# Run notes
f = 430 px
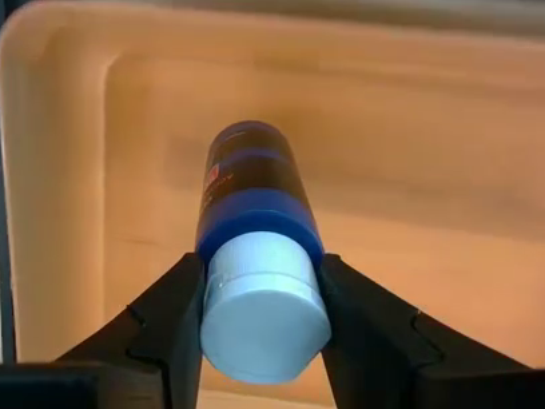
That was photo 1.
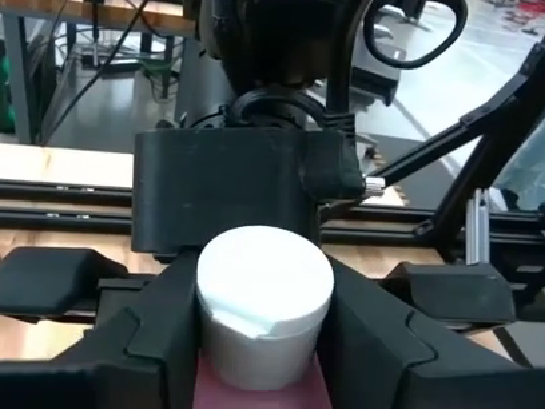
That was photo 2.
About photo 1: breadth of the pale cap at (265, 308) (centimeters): 2
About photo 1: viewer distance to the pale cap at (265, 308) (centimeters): 8
